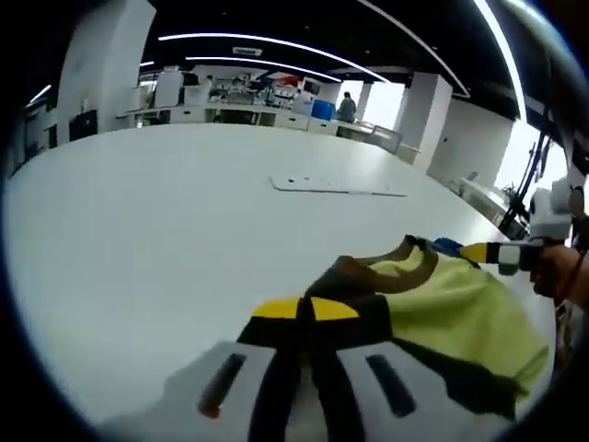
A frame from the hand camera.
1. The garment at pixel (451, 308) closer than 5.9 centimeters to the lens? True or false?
False.
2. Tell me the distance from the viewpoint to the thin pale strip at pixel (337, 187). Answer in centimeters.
32.7 centimeters.
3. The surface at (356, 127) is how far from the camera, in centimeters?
256.9 centimeters.
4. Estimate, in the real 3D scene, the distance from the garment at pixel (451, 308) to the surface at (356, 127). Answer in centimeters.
290.3 centimeters.
